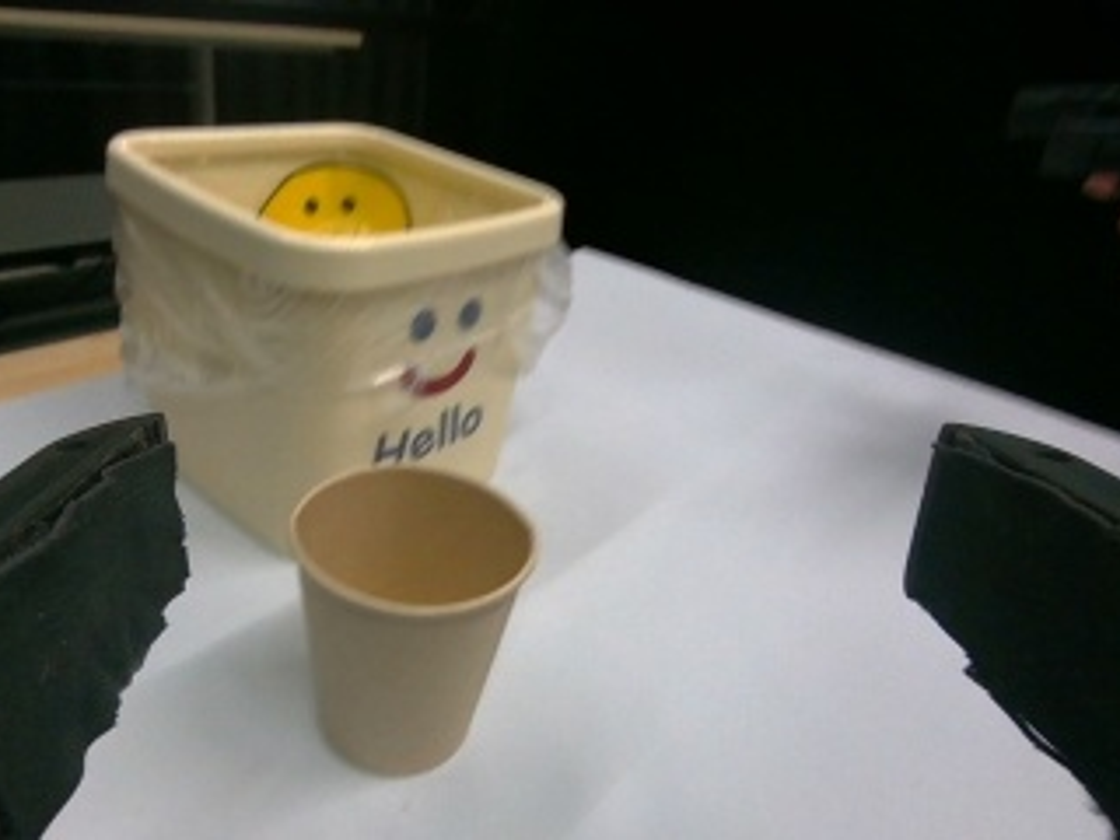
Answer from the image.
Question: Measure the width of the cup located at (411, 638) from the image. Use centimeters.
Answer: 5.8

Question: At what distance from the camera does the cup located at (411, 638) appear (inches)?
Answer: 8.2

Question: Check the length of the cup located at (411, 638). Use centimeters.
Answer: 10.1

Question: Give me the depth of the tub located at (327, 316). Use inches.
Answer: 10.6

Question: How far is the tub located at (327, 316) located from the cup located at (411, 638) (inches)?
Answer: 4.7

